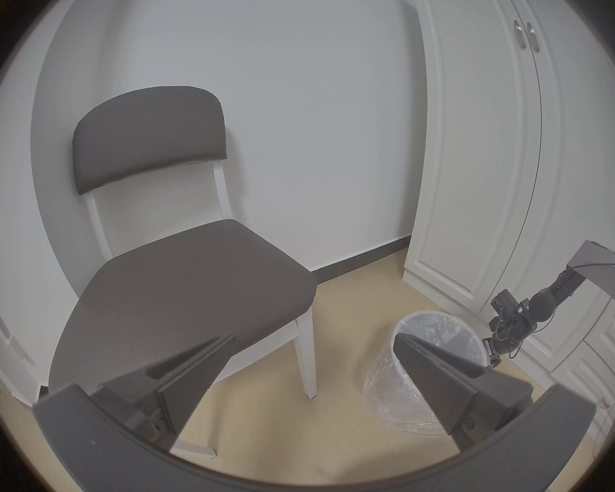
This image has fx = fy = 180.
- depth margin pixel [346, 301] over pixel [219, 350]: 0.68 metres
- distance from camera to pixel [301, 206]: 0.65 metres
- sensor-to-pixel [346, 339] distance: 0.57 metres
- pixel [349, 288] or pixel [334, 371] farther away: pixel [349, 288]
- pixel [343, 244] range from camera: 0.83 metres
- Distance (pixel [349, 288], pixel [219, 350]): 0.80 metres
- measured distance pixel [346, 339] to pixel [343, 244]: 0.43 metres
